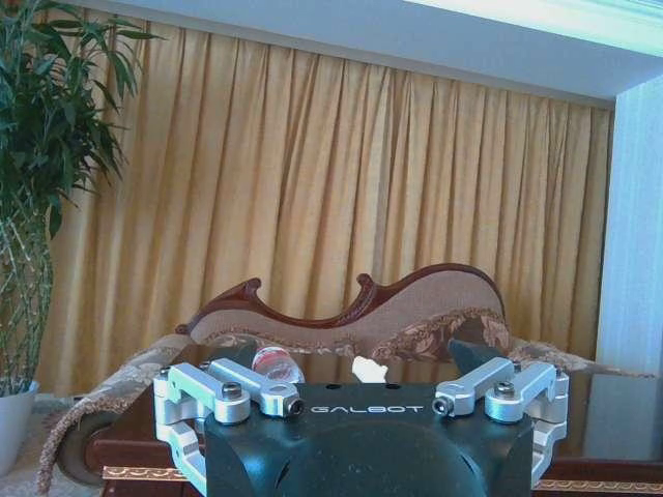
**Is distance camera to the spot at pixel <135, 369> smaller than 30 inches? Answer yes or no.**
No

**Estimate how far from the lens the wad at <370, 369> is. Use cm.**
72 centimetres

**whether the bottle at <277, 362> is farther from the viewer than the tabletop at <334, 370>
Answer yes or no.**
No

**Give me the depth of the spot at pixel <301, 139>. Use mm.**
2643 millimetres

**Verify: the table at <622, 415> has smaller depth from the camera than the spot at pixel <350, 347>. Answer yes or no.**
Yes

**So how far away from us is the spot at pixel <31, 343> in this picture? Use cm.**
179 centimetres

